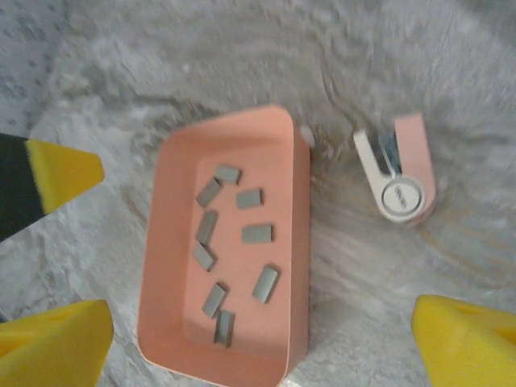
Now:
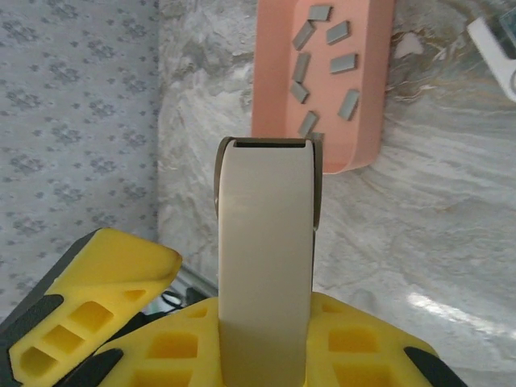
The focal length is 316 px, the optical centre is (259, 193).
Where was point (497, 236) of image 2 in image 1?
[353, 344]
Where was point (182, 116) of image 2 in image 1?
[61, 140]
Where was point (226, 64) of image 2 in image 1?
[125, 99]
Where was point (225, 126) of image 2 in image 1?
[106, 164]
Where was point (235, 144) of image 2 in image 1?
moved
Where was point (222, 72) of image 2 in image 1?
[119, 107]
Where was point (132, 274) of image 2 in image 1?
out of view
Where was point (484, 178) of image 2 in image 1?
[349, 281]
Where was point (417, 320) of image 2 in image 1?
out of view
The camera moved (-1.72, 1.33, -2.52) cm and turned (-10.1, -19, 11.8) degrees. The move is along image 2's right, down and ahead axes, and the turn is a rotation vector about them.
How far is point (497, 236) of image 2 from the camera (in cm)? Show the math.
Match in image 1: (353, 344)
Lens distortion: small
With the camera's turn undone = (353, 344) rotated by (10.1, 19, -11.8) degrees = (502, 265)
Shift in y = 265 − 236 = 29 px
Pixels from centre = 265 − 193 = 72 px
Depth = (focal length × move down − pixels from centre × move ahead) / shift = (316 × 1.33 − 72 × (-2.52)) / 29 = (420.28 − (-181.44)) / 29 = 601.72 / 29 = 20.7 cm
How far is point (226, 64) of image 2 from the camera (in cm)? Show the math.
Match in image 1: (125, 99)
Lens distortion: small
With the camera's turn undone = (125, 99) rotated by (10.1, 19, -11.8) degrees = (211, 65)
Shift in x = 211 − 226 = -15 px
Pixels from centre = 211 − 259 = -48 px
Depth = (focal length × move right − pixels from centre × move ahead) / shift = (316 × (-1.72) − (-48) × (-2.52)) / (-15) = (-543.52 − 120.96) / (-15) = -664.48 / (-15) = 44.3 cm
